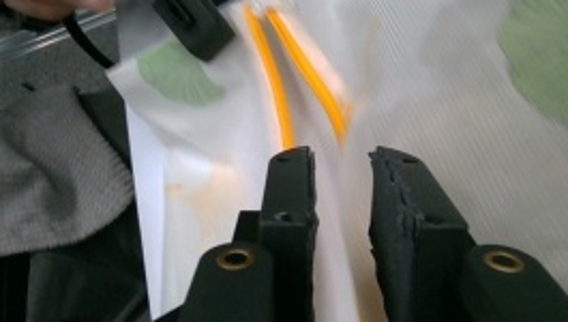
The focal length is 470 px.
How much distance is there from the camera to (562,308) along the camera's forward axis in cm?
6.0

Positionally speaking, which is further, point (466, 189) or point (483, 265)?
point (466, 189)

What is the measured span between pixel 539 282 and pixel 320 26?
0.693 ft

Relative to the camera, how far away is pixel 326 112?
0.767ft

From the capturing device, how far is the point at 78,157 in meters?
0.40

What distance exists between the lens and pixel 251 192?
236 millimetres

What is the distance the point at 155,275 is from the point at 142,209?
1.50 inches

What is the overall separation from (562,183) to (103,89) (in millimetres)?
374

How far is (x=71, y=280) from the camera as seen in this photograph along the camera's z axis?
1.170 ft

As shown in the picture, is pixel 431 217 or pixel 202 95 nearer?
pixel 431 217

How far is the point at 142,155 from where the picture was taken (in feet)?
0.88

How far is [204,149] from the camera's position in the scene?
0.829 ft

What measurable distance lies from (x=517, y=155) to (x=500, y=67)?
0.05 meters

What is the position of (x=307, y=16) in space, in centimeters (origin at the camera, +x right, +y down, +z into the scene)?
(1.3, -8.1, 25.7)

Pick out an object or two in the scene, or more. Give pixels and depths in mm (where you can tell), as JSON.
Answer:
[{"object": "zipper", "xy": [309, 74], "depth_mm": 240}, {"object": "mesh", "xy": [528, 159]}]

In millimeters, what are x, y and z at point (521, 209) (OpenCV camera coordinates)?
(101, 20, 196)

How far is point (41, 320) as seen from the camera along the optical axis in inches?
13.13

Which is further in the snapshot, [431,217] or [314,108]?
[314,108]
